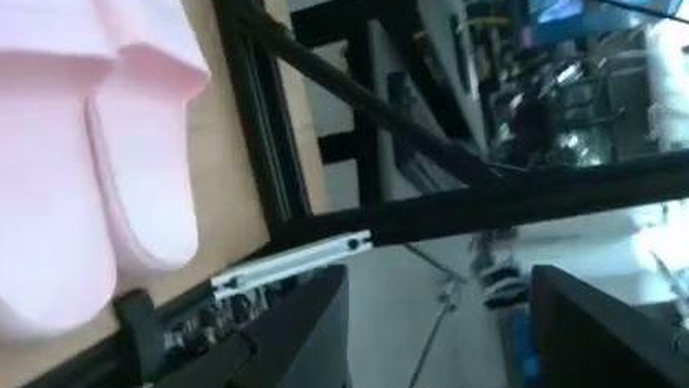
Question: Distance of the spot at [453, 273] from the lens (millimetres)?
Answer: 4863

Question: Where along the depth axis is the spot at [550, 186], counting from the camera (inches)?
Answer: 17.3

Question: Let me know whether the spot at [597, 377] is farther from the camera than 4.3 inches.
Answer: no

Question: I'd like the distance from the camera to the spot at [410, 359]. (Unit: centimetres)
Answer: 358.7

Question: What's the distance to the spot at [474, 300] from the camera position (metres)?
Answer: 5.114

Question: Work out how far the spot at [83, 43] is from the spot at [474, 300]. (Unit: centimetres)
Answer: 516.1

